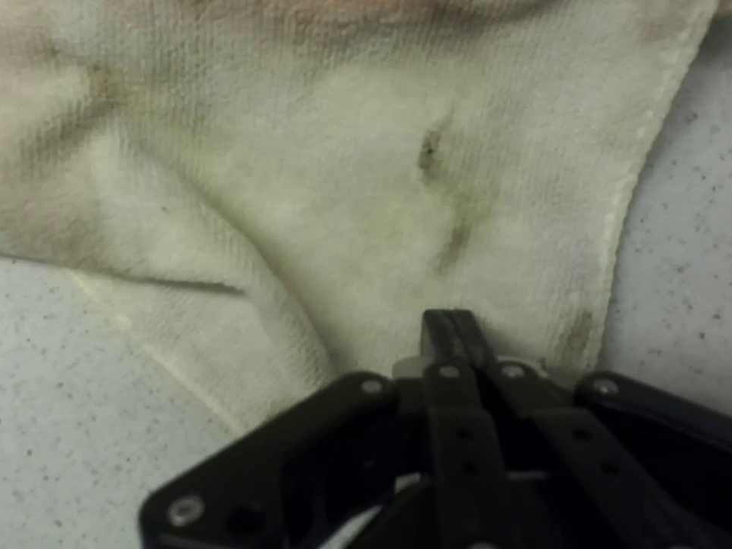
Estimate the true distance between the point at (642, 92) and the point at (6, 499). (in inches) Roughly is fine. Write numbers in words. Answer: Ten inches.
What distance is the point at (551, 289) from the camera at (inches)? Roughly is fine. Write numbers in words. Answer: Six inches.
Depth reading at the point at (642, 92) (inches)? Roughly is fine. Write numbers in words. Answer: Six inches.
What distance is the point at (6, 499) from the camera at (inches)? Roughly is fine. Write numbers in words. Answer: Eight inches.
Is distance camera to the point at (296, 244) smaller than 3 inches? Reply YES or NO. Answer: NO.
